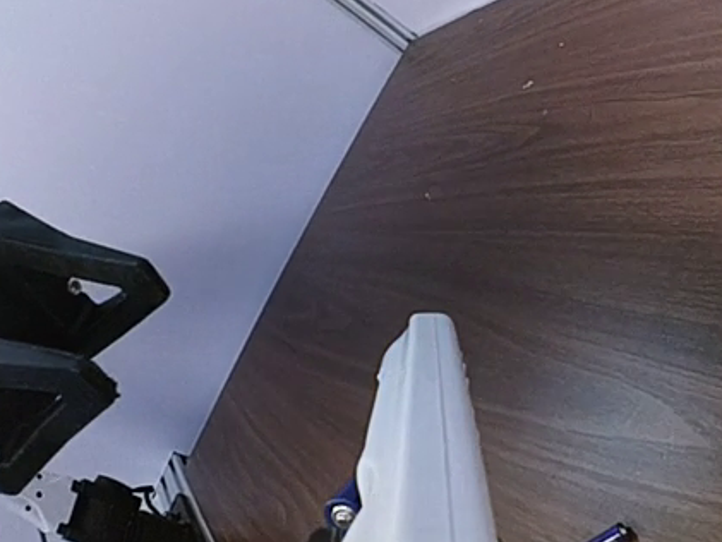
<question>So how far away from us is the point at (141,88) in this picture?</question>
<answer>About 72.9 cm.</answer>
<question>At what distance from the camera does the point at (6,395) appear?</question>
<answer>About 15.7 cm.</answer>
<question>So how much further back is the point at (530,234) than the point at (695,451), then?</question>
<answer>About 17.2 cm.</answer>
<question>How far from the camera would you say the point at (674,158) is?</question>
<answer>About 30.9 cm.</answer>
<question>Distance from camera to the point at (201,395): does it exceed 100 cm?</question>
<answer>Nope.</answer>
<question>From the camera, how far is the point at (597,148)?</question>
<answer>About 37.4 cm.</answer>
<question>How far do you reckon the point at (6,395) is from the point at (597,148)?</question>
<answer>About 37.2 cm.</answer>
